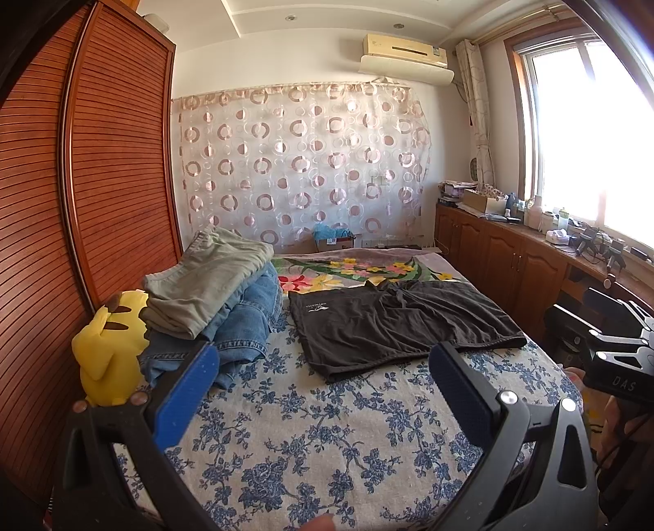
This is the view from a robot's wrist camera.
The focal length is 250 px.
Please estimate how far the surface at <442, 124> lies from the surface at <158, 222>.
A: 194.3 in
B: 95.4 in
B
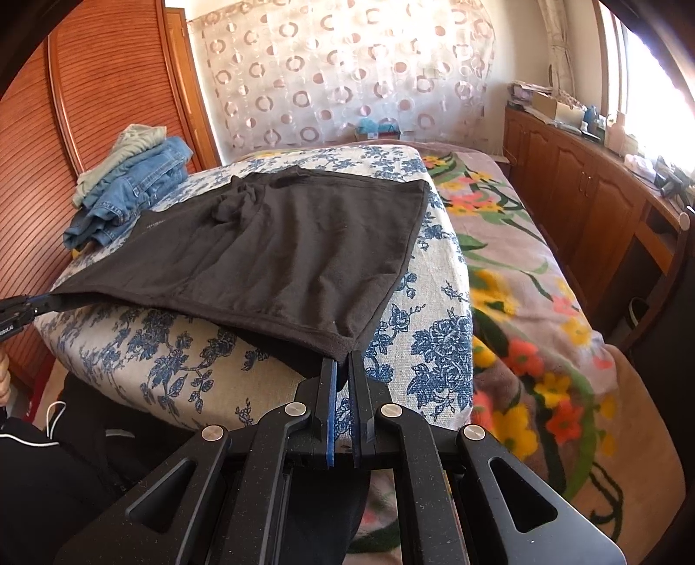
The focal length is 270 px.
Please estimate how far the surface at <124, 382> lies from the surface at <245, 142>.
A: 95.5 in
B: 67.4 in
A
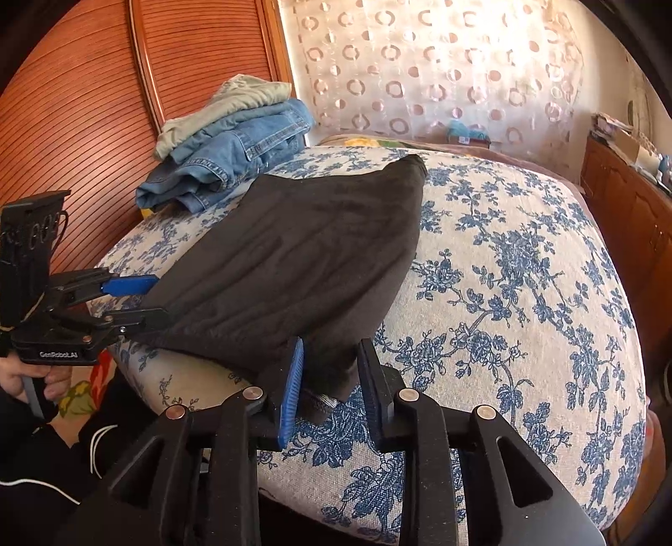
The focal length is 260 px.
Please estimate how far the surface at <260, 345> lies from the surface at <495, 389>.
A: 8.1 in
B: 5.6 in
B
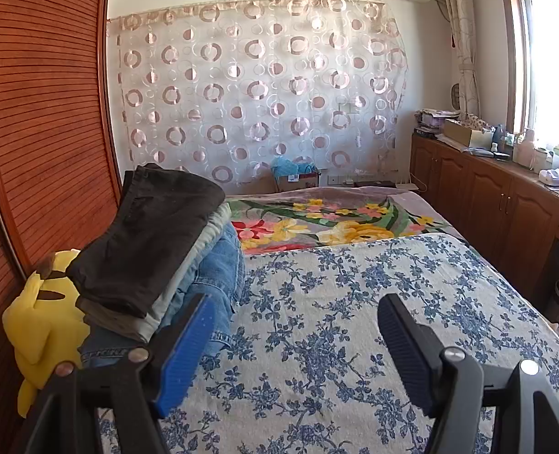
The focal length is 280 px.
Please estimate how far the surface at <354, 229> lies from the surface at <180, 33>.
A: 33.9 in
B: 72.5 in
B
